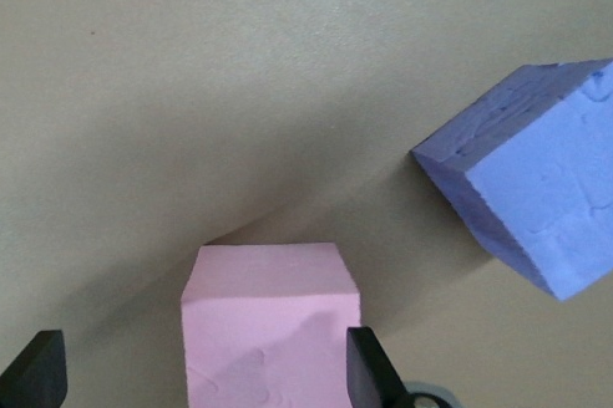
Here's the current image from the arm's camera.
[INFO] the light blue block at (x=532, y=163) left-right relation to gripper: right
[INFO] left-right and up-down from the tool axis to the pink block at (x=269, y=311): right: 22 mm; up: 5 mm
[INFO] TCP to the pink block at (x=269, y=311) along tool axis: 7 mm
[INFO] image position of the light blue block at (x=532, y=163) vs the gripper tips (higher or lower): higher
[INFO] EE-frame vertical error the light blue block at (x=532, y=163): up: 59 mm
